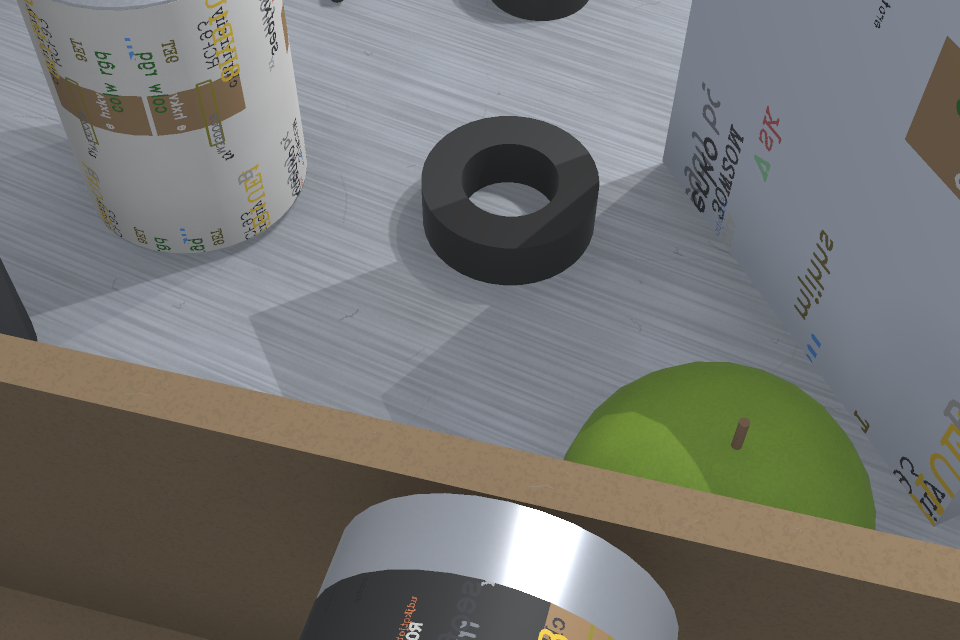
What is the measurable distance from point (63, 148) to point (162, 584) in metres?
0.195

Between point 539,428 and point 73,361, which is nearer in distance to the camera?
point 73,361

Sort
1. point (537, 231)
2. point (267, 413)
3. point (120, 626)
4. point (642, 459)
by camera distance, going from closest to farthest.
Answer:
point (267, 413)
point (642, 459)
point (120, 626)
point (537, 231)

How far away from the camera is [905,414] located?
0.344m

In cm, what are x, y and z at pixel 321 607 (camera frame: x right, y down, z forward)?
(-2.6, 4.8, 20.4)

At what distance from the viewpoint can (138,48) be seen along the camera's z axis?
33.1 cm

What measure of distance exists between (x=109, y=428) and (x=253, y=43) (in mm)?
150

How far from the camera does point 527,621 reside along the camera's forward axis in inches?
7.38

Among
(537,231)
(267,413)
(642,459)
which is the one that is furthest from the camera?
(537,231)

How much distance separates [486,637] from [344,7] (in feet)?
1.130

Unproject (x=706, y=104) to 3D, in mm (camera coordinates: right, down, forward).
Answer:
(71, -68, 389)

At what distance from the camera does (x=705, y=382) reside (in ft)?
0.973

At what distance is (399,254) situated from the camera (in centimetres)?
40.8

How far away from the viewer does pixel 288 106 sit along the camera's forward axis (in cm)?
38.7

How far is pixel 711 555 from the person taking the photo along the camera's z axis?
219 millimetres

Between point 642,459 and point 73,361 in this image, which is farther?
point 642,459

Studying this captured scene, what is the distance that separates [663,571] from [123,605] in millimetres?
160

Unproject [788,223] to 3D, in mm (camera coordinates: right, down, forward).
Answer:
(92, -29, 367)

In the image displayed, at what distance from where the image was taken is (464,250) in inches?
15.45

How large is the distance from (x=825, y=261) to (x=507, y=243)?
0.096 metres

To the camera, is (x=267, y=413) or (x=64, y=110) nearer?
(x=267, y=413)

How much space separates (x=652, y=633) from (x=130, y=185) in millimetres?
239

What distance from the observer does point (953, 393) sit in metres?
0.319
